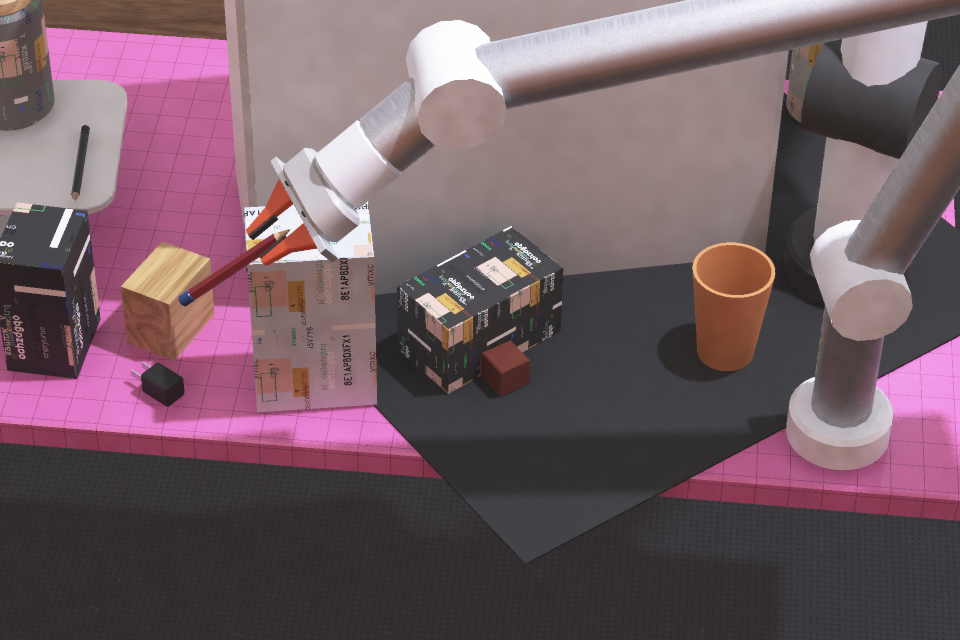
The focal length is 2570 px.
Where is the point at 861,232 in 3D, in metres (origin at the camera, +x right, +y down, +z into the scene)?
(0.292, -0.067, 1.965)

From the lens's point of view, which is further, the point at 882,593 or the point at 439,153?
the point at 882,593

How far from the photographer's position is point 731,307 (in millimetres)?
2113

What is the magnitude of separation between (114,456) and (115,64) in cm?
96.9

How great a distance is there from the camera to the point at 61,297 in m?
2.099

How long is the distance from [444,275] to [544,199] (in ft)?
0.387

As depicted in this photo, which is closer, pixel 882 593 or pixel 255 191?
pixel 255 191

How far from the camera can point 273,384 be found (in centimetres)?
211.2

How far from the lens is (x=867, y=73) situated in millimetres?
2091

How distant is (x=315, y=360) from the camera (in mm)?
2098

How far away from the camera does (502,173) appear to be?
2169mm

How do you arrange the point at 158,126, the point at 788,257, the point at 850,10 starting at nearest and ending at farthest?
the point at 850,10, the point at 788,257, the point at 158,126

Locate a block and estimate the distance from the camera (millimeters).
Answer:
[505,368], 2132 millimeters

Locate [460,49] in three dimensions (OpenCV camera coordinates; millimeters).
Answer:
(-14, -193, 1837)

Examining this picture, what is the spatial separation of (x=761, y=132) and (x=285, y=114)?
0.409 metres

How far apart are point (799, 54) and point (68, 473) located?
4.371ft

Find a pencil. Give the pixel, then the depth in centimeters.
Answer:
(229, 269), 189.3 centimeters

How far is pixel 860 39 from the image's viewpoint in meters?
2.079

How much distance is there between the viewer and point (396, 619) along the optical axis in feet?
10.321
